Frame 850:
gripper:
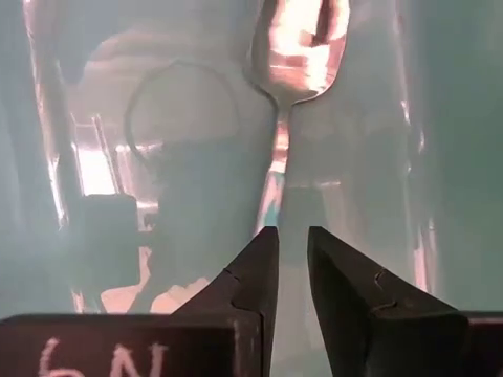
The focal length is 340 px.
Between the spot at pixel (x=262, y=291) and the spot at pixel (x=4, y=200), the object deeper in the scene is the spot at pixel (x=4, y=200).
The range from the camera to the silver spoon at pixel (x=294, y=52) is 5.5 in.
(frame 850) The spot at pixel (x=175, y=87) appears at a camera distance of 5.3 in.
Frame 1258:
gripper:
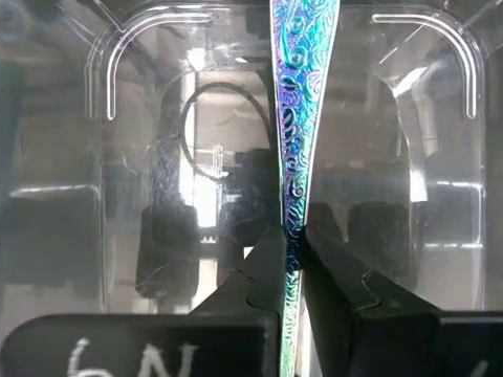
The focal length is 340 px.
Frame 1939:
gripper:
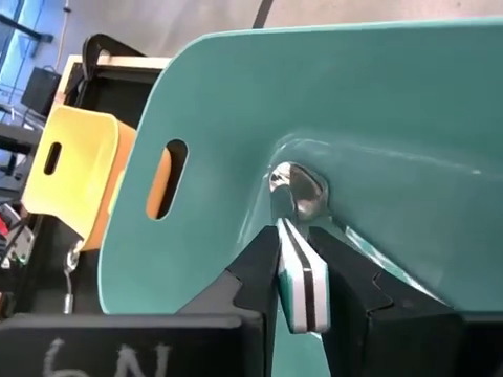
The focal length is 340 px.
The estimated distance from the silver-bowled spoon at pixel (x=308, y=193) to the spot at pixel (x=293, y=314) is 7.3 in.
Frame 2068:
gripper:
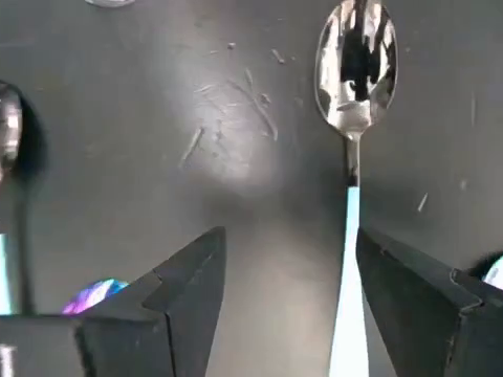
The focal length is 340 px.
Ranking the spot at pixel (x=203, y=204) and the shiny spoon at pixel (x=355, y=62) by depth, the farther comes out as the spot at pixel (x=203, y=204).
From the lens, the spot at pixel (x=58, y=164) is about 7.1 in away.
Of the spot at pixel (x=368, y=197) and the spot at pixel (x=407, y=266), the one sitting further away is the spot at pixel (x=368, y=197).
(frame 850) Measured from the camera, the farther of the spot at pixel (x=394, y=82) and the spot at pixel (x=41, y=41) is the spot at pixel (x=394, y=82).
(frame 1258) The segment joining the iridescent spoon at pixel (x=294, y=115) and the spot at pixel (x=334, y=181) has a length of 1.5 in.
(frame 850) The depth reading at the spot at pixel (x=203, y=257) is 5.5 in.
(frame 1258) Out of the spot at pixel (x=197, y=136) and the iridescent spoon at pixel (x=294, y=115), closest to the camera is the iridescent spoon at pixel (x=294, y=115).
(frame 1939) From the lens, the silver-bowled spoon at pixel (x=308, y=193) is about 9.9 in away.
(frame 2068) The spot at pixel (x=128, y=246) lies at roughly 7.0 in from the camera.
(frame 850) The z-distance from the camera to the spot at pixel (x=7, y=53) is 4.9 in.
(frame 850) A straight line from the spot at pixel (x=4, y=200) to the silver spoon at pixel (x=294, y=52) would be 5.0 in long.
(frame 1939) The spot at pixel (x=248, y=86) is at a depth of 9.2 in.
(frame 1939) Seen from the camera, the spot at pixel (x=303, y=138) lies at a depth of 11.1 in.
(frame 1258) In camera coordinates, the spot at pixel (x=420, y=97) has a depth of 4.9 in.
